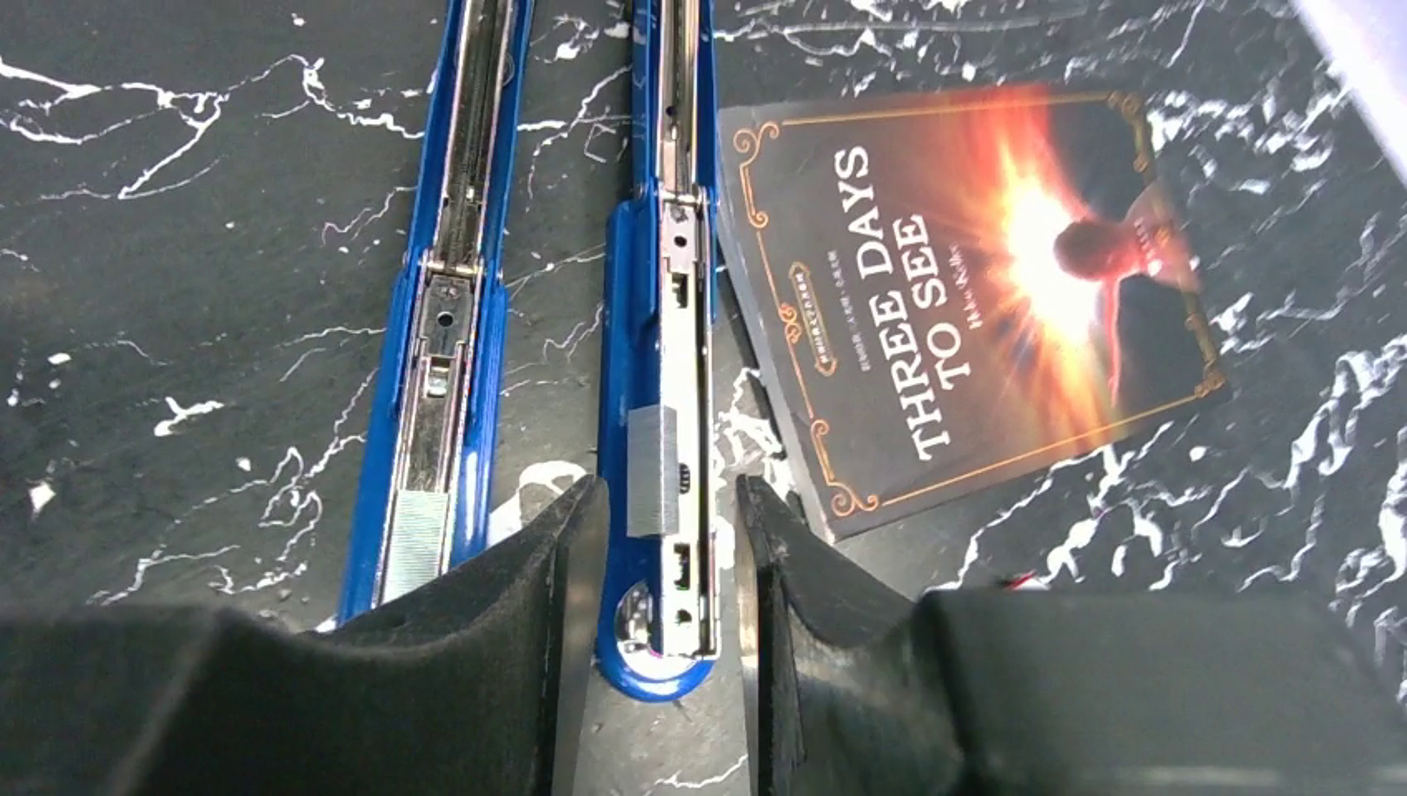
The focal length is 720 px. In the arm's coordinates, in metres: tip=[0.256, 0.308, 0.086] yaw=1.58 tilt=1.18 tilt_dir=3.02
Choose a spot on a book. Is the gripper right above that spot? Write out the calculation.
Book: at (959, 257)
Where the gripper would land: (620, 517)
Gap right in the image ≈ 0.127 m
Gap up in the image ≈ 0.102 m
Image right, in the arm's axes = (cos(yaw), sin(yaw)) = (cos(1.58), sin(1.58)) = (-0.009, 1.000)
Image up, in the arm's axes = (-sin(yaw), cos(yaw)) = (-1.000, -0.009)
Move = gap right × image right + gap up × image up = 0.127 × (-0.009, 1.000) + 0.102 × (-1.000, -0.009) = (-0.103, 0.126) m
Target = tip + move = (0.256, 0.308) + (-0.103, 0.126) = (0.153, 0.434) m
Distance to move = √((-0.103)² + 0.126²) = 0.163 m
Lined up (within 0.02 m)? 0.163 ≥ 0.02, so no
